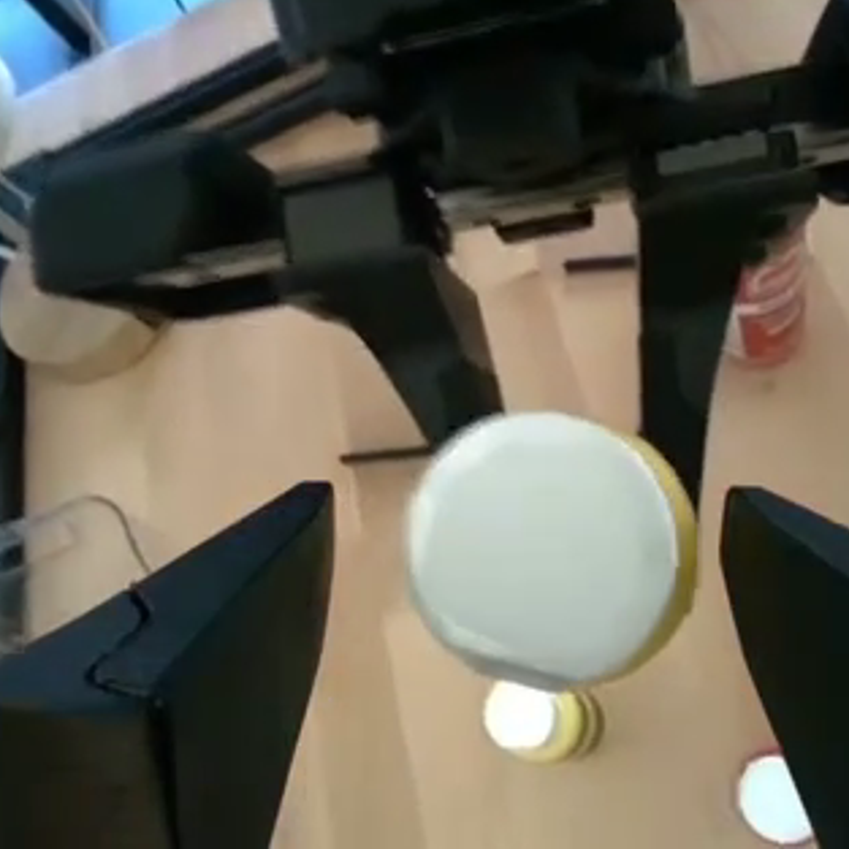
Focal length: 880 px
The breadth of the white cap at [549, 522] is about 27 mm.
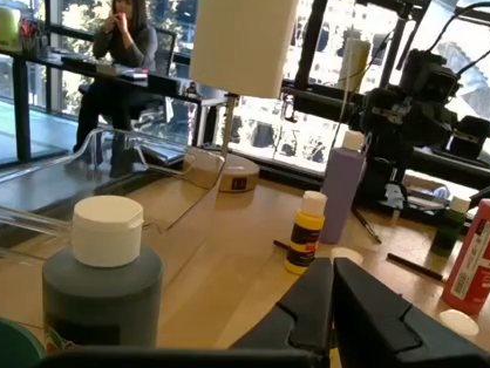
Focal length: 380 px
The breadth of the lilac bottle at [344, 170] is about 48 mm.
